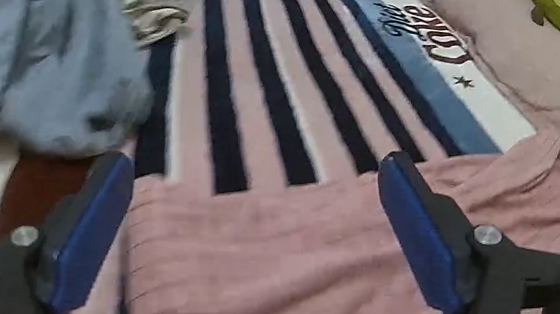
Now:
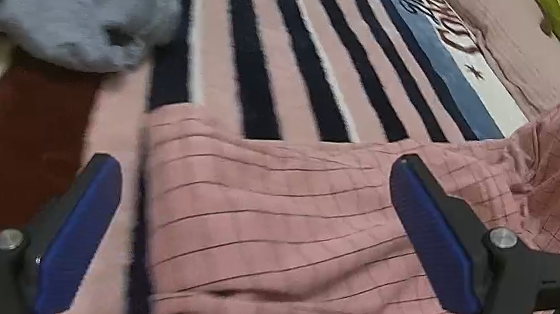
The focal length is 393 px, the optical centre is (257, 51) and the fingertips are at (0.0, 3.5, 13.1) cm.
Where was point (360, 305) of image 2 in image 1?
out of view
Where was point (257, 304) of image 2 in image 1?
out of view
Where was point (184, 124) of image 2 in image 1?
[148, 193]
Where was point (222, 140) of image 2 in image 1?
[177, 203]
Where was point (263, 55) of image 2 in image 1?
[235, 114]
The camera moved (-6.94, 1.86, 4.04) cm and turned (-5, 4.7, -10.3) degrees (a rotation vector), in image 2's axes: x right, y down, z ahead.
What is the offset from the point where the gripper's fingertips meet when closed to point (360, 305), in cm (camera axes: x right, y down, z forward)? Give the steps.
In image 1: out of view, so can't triangulate
Depth ≈ 16.3 cm
Right of the camera ≈ 5.2 cm
Down from the camera ≈ 12.9 cm
Offset = (right, down, depth) − fingertips = (5.2, 12.9, 16.3) − (0.0, 3.5, 13.1) = (5.2, 9.4, 3.2) cm
Between the fingers? no
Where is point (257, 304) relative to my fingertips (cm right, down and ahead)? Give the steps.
In image 1: out of view, so can't triangulate
Depth ≈ 13.6 cm
Right of the camera ≈ 0.0 cm
Down from the camera ≈ 10.4 cm
Offset = (right, down, depth) − fingertips = (0.0, 10.4, 13.6) − (0.0, 3.5, 13.1) = (0.0, 6.9, 0.5) cm
Between the fingers? no
